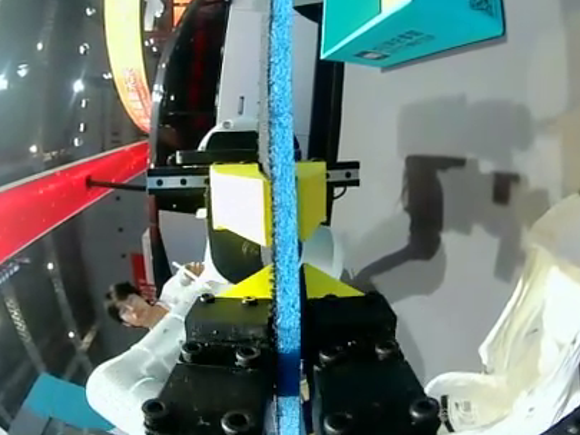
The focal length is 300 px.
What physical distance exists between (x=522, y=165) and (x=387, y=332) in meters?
0.298

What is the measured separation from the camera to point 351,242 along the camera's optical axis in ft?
2.633

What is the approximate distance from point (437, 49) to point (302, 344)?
1.472 ft

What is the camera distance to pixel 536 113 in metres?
0.226

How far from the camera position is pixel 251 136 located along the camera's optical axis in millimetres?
200

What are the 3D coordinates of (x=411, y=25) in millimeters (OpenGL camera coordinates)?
(147, 220, -284)

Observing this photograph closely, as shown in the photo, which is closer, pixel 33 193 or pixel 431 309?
pixel 431 309

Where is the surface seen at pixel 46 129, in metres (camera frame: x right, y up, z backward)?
(-4.622, 1.377, -4.206)

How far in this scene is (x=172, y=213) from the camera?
104.40 inches

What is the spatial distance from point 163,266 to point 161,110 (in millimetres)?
1570

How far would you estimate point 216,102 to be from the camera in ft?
7.882

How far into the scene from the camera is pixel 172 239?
273.0 cm

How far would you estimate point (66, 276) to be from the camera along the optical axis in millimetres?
5395

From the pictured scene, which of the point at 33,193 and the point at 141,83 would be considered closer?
the point at 33,193

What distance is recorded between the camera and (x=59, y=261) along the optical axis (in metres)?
5.172

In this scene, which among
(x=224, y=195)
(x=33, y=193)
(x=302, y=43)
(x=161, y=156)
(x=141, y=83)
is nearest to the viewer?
(x=224, y=195)

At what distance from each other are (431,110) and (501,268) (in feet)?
0.884

